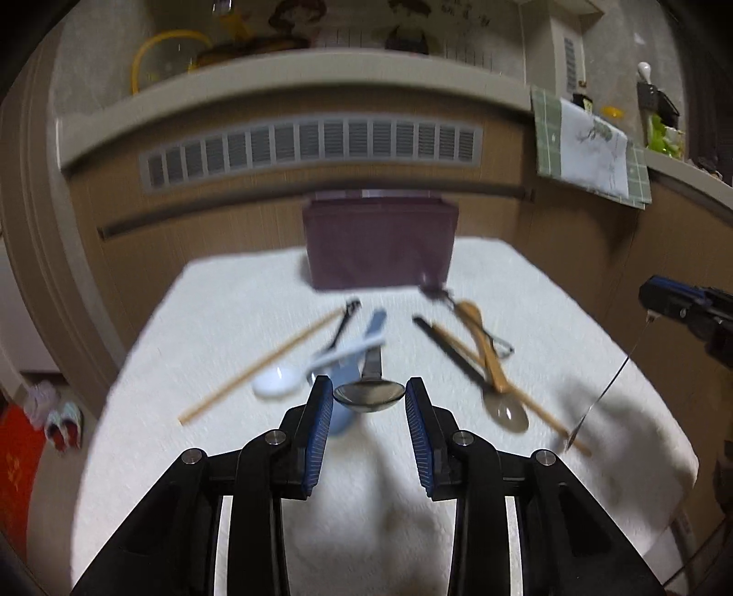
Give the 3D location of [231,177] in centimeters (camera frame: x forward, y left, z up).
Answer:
(37.2, 21.4, 20.8)

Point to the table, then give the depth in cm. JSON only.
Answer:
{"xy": [220, 321], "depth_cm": 29.7}

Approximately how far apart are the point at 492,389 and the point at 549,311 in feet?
0.59

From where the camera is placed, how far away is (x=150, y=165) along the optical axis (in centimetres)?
31.8

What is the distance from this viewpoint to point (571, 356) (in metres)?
0.25

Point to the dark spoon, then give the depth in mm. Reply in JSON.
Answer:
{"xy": [369, 397], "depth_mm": 139}

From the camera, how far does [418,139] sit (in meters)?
0.40

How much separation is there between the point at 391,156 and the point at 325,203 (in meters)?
0.15

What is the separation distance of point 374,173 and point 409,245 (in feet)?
0.56

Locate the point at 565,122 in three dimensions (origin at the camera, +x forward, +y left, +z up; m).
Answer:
(0.364, -0.397, 0.376)

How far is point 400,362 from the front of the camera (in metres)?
0.25

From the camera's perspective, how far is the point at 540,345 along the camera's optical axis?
26.5 cm

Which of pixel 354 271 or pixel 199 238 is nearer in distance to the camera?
pixel 354 271

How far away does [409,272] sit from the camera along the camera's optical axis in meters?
0.35

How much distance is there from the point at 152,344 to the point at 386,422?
272mm

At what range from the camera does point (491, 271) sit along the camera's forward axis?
1.318 ft

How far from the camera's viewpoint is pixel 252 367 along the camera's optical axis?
241 millimetres

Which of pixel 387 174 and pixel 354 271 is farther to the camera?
pixel 387 174

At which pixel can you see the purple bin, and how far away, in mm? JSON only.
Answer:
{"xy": [380, 245], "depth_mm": 324}
